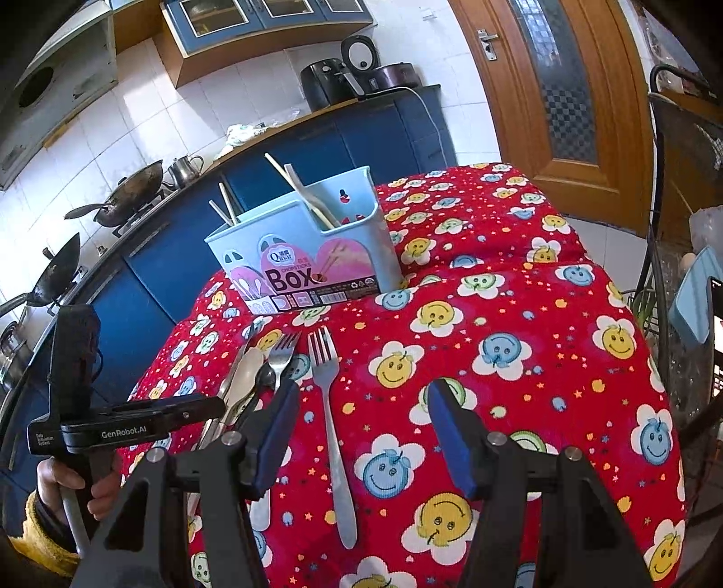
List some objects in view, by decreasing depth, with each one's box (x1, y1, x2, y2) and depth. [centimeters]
- blue kitchen cabinet: [394, 85, 456, 172], 114.6 cm
- blue kitchen cabinet: [336, 98, 419, 184], 98.5 cm
- black air fryer: [300, 58, 357, 111], 92.7 cm
- silver metal kettle: [164, 155, 204, 190], 86.5 cm
- blue kitchen cabinet: [224, 122, 355, 210], 84.9 cm
- blue kitchen cabinet: [122, 174, 225, 323], 64.4 cm
- blue plastic storage box: [205, 167, 402, 314], 25.3 cm
- silver metal fork: [268, 332, 300, 394], 22.7 cm
- silver metal fork: [308, 326, 357, 550], 22.6 cm

